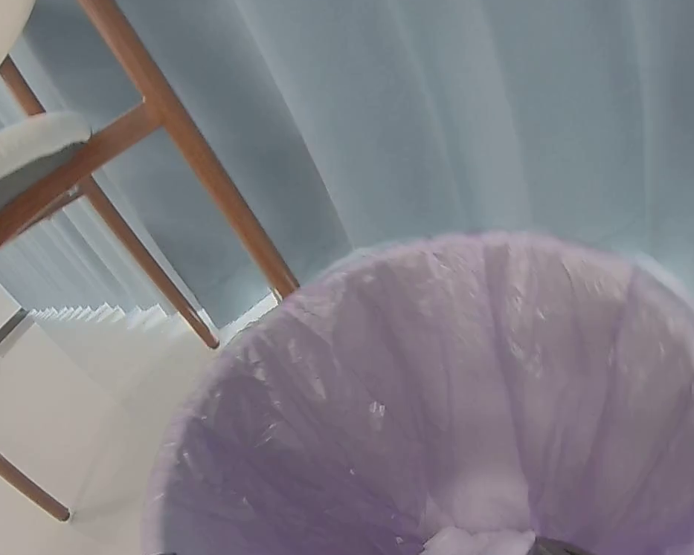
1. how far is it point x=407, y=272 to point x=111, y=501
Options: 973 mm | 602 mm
602 mm
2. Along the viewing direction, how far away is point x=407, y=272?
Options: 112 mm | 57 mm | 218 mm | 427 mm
218 mm
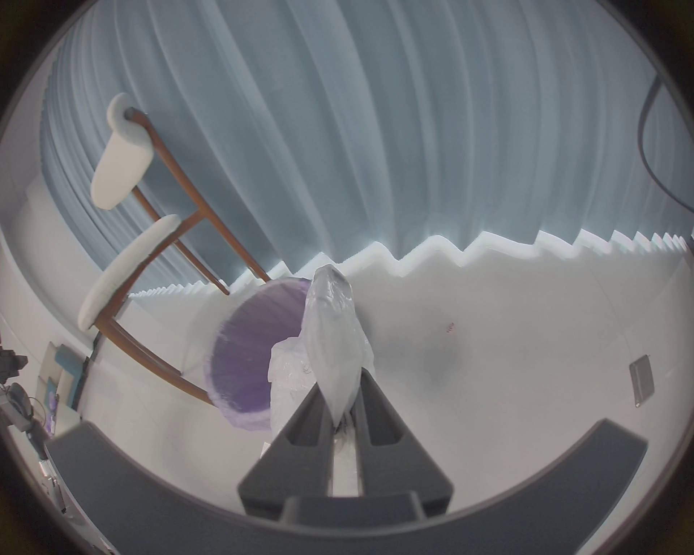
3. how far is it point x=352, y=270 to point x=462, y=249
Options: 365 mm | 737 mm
365 mm
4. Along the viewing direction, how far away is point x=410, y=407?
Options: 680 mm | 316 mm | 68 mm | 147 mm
316 mm
